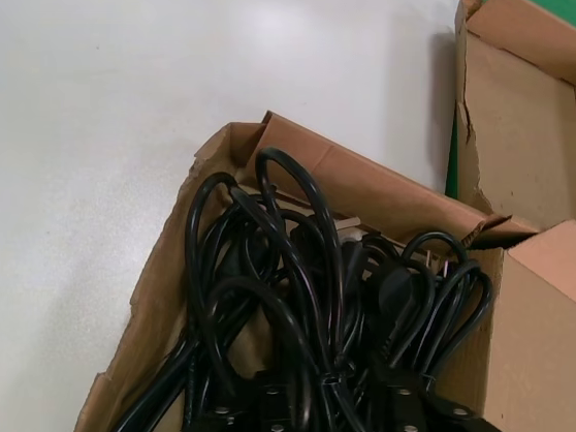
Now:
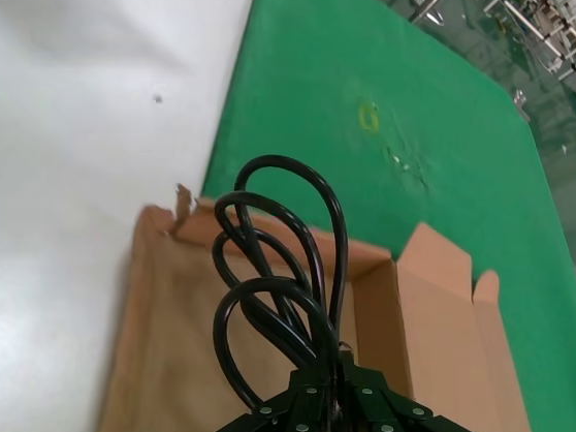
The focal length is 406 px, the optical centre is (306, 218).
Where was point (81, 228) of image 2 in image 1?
[404, 16]
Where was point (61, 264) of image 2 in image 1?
[399, 33]
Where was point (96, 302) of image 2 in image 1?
[420, 59]
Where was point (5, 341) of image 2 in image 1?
[381, 67]
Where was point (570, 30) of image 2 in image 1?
out of view
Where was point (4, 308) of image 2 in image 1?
[377, 50]
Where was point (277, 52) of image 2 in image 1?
out of view
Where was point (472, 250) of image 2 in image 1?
out of view
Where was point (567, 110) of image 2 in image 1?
out of view
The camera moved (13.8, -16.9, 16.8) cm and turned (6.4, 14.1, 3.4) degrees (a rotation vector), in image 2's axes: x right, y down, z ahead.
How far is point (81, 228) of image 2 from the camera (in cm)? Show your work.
Match in image 1: (404, 16)
Lens distortion: small
Without the rotation = (404, 16) rotated by (-6.4, -14.1, -3.4) degrees = (290, 72)
Disparity in x = 290 - 81 = 209 px
Pixels from centre = 290 - 306 = -16 px
Depth = (focal length * move right - pixels from centre * move ahead) / disparity = (406 * 13.8 - (-16) * 16.8) / 209 = (5602.8 - (-268.8)) / 209 = 5871.6 / 209 = 28.1 cm
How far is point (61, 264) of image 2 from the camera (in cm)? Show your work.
Match in image 1: (399, 33)
Lens distortion: small
Without the rotation = (399, 33) rotated by (-6.4, -14.1, -3.4) degrees = (287, 87)
Disparity in x = 287 - 61 = 226 px
Pixels from centre = 287 - 306 = -19 px
Depth = (focal length * move right - pixels from centre * move ahead) / disparity = (406 * 13.8 - (-19) * 16.8) / 226 = (5602.8 - (-319.2)) / 226 = 5922 / 226 = 26.2 cm
